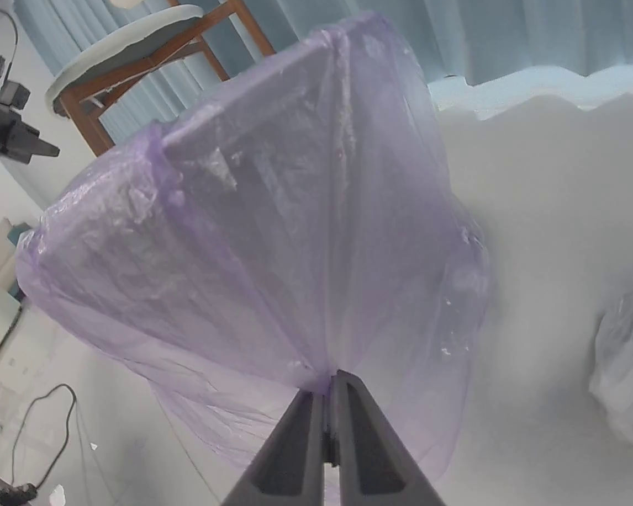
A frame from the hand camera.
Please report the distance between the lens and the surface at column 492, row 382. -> About 19.0 centimeters.
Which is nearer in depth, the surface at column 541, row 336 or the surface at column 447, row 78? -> The surface at column 541, row 336.
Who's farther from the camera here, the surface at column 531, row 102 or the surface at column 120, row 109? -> The surface at column 120, row 109.
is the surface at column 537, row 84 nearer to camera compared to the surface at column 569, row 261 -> No.
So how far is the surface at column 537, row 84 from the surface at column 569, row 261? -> About 44.9 centimeters.
